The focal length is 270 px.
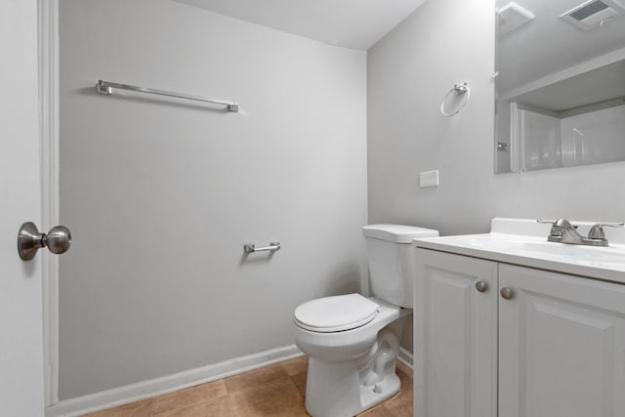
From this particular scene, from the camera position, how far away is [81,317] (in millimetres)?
1287

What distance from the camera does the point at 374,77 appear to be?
1903 mm

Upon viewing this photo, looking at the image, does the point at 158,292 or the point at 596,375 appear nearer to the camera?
the point at 596,375

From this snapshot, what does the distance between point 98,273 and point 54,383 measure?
51cm

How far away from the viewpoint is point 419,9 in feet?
5.05

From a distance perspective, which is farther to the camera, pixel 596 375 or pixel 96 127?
pixel 96 127

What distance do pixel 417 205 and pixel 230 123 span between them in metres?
1.19

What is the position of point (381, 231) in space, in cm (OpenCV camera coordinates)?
(37, 12, 143)

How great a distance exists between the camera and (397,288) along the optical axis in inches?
54.4

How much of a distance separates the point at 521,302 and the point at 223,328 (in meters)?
1.45

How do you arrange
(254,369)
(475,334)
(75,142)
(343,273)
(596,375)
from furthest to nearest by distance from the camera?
(343,273), (254,369), (75,142), (475,334), (596,375)

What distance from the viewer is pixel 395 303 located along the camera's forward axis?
1.40 metres

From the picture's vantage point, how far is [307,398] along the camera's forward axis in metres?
1.29

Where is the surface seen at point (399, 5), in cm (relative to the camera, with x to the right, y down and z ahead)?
(50, -115, 153)

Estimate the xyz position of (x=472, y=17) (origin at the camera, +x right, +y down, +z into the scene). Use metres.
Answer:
(0.76, -0.91, 1.28)

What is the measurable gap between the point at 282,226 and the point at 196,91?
2.99 ft

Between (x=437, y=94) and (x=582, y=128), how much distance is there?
2.19 ft

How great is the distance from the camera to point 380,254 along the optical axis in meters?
1.46

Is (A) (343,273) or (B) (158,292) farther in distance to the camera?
(A) (343,273)

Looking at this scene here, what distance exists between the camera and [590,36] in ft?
3.06

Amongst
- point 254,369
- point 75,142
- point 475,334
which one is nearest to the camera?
point 475,334

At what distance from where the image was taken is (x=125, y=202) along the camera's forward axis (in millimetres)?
1359

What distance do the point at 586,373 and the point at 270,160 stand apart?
154 cm
